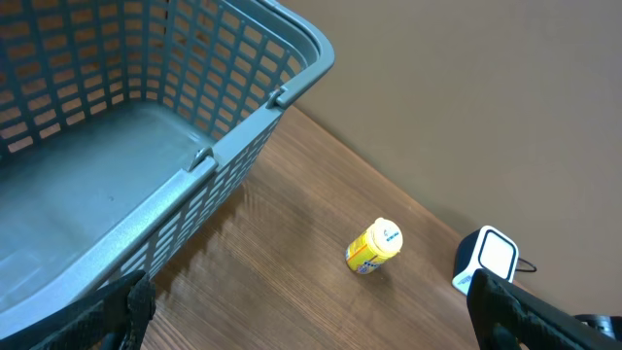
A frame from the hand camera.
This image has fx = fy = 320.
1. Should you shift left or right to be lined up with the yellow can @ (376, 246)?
The yellow can @ (376, 246)? right.
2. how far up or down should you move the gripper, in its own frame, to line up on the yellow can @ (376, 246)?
Move the gripper 23.0cm down.
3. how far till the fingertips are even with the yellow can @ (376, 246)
The yellow can @ (376, 246): 30.6cm.
